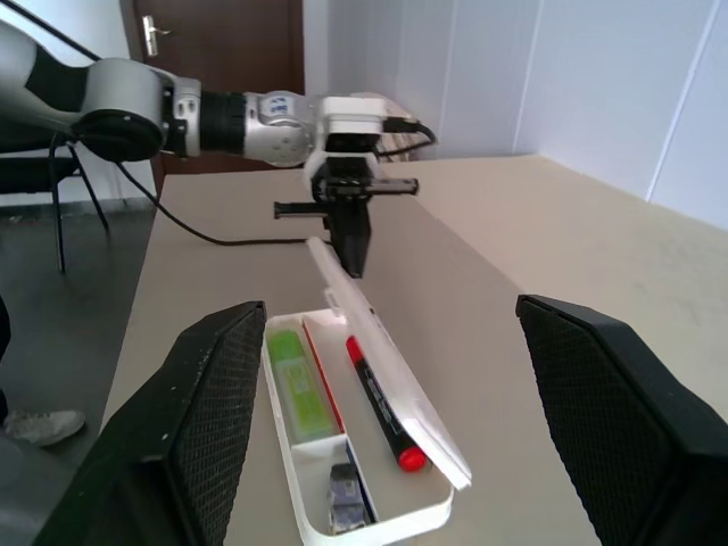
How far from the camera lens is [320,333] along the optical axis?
1.315ft

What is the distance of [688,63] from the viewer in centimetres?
69.8

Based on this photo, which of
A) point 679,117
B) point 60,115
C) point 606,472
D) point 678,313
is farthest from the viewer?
point 679,117

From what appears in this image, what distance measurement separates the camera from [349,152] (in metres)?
0.362

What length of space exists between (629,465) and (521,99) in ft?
3.702

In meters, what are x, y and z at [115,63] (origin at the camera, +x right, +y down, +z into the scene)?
(-0.187, -0.159, 0.347)

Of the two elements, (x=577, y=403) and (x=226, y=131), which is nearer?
(x=577, y=403)

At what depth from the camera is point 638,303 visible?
1.624 ft

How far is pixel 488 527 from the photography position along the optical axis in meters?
0.263

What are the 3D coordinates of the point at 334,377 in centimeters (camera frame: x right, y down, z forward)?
(-1.8, 8.5, 36.0)

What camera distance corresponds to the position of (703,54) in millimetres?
678

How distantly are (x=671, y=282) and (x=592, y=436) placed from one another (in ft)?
1.882

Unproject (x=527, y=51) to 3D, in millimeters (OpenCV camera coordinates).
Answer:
(382, -491, 1015)

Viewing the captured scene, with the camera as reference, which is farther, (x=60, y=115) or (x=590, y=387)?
(x=60, y=115)

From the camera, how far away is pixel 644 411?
0.205 ft

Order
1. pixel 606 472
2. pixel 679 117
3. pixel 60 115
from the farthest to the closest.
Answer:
1. pixel 679 117
2. pixel 60 115
3. pixel 606 472

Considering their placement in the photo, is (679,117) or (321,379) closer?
(321,379)

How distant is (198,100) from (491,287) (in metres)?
0.346

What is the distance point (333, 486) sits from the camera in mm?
263

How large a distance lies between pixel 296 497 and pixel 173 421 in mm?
231

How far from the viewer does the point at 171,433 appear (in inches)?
2.32

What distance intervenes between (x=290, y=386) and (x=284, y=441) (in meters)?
0.050

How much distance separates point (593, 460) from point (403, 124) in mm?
332
